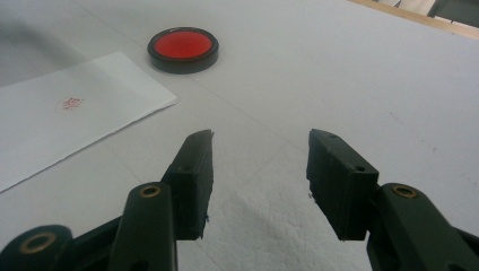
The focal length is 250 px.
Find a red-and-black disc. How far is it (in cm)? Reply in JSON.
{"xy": [183, 46], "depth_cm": 23.7}
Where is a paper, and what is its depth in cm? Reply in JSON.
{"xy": [63, 108], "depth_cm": 19.0}
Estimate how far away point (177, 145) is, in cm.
17.1
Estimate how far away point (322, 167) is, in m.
0.087
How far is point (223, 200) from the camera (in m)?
0.145
